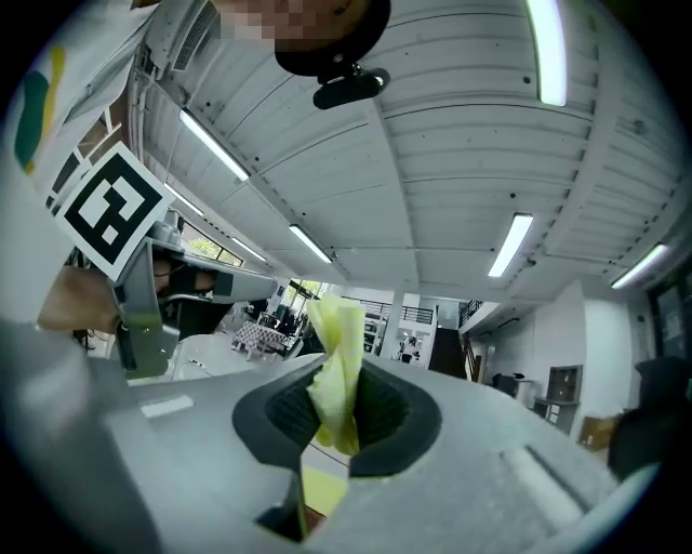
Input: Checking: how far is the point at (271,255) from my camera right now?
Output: Roughly 481.2 centimetres from the viewpoint.
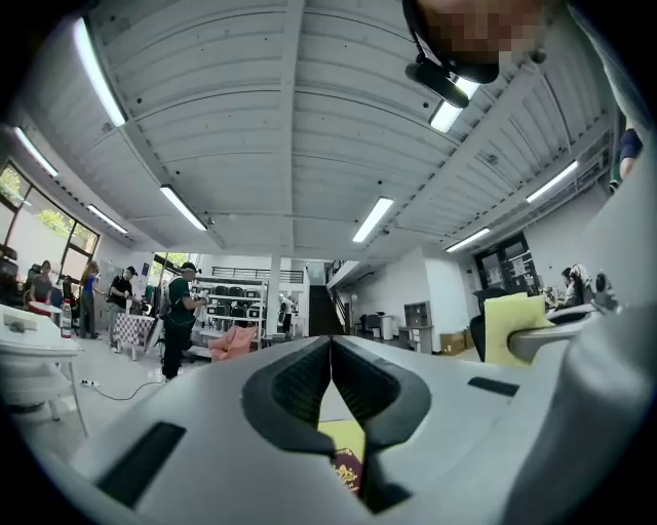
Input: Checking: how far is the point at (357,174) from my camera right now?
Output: Roughly 191.8 centimetres from the viewpoint.
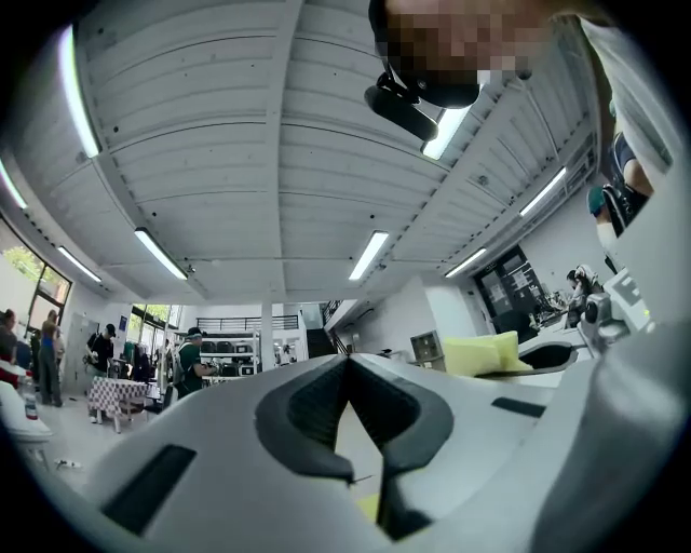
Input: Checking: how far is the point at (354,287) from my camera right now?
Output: Roughly 430.4 centimetres from the viewpoint.
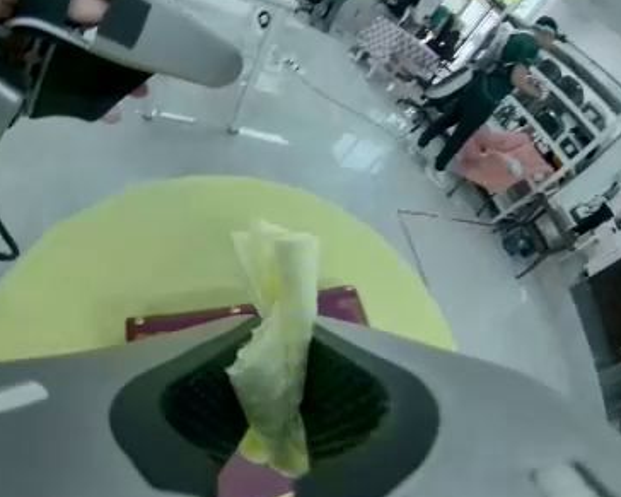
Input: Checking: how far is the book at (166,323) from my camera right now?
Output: Roughly 18.6 centimetres from the viewpoint.
